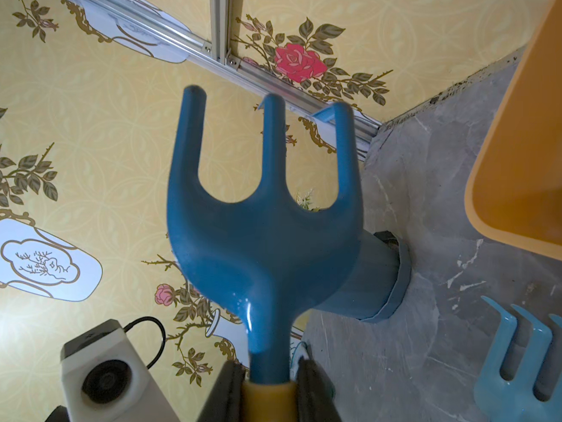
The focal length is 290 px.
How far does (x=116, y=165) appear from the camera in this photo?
0.616 m

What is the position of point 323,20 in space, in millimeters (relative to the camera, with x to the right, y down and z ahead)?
(69, -293, 481)

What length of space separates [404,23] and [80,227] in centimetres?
69.7

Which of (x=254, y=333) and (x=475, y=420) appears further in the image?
(x=475, y=420)

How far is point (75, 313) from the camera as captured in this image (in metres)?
0.593

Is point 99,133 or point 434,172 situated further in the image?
point 99,133

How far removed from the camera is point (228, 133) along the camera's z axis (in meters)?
0.678

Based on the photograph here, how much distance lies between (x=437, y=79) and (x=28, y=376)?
3.120 ft

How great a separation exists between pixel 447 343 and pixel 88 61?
2.586 feet

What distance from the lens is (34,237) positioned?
0.576 meters

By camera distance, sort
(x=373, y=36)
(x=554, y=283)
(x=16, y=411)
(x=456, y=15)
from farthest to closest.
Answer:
(x=16, y=411), (x=373, y=36), (x=456, y=15), (x=554, y=283)

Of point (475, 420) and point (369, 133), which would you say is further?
point (369, 133)

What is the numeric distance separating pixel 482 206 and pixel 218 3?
49.7 cm

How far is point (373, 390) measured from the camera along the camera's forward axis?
369mm

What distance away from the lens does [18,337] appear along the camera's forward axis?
568mm

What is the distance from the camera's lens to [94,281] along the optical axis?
23.74 inches

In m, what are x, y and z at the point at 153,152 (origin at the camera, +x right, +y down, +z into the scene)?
(-0.289, -0.123, 0.635)

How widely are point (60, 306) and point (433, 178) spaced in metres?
0.742

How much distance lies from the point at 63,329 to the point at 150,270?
20.9 centimetres

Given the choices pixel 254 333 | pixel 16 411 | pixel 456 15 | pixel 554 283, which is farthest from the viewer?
pixel 16 411

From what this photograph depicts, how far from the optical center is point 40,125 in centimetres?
58.1

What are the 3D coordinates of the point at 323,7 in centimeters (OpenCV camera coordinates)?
(6.6, -29.8, 46.0)

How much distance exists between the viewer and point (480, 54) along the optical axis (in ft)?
1.381
